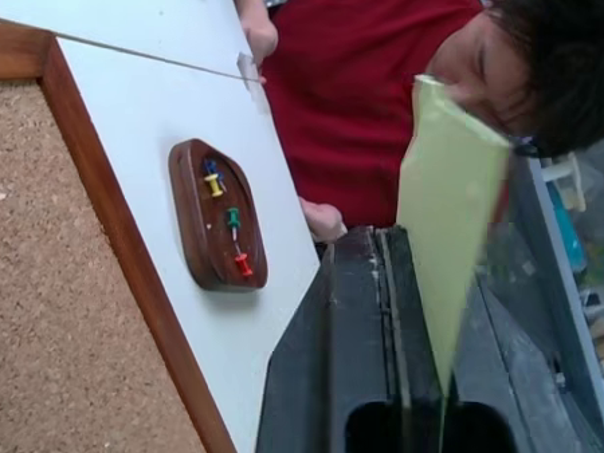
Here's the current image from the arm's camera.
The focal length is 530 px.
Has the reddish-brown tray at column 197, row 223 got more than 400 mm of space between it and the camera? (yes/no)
No.
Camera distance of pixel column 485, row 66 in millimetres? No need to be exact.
627 mm.
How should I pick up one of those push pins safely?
By its plastic head, avoiding the point.
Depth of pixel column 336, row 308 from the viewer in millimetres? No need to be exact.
69 mm.
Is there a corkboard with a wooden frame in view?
Yes, a framed corkboard is on the left side.
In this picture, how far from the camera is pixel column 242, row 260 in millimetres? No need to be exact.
311 mm.
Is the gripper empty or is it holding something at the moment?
It is holding a pale yellow piece of paper.
